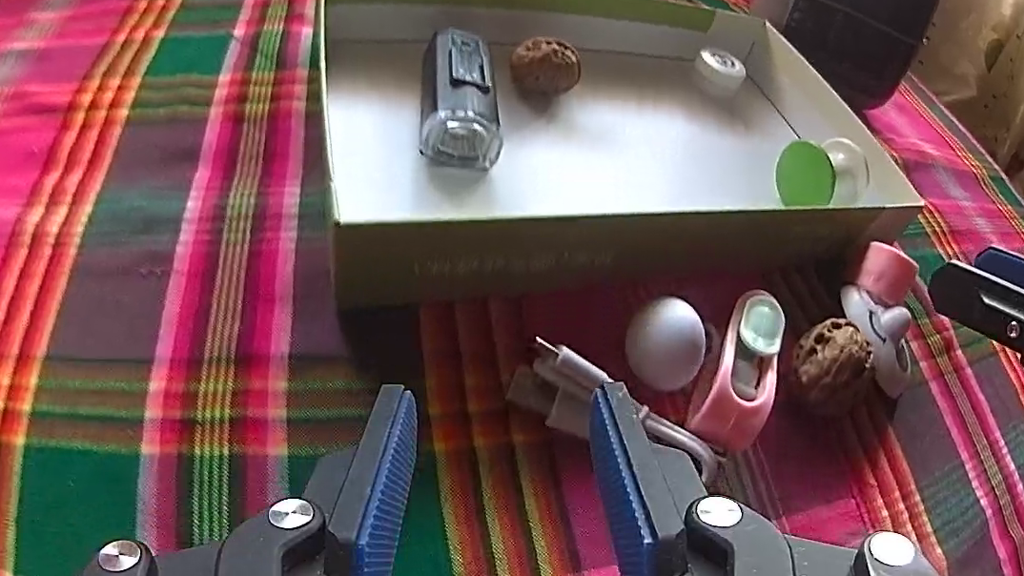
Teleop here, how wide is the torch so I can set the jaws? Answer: Edge to edge, the torch spans 2.8 cm.
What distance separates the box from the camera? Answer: Measured from the camera, the box is 16.0 cm away.
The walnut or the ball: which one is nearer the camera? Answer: Between the walnut and the ball, the one closer to the camera is the ball.
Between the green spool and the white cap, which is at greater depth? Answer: Of the green spool and the white cap, the one sitting further away is the white cap.
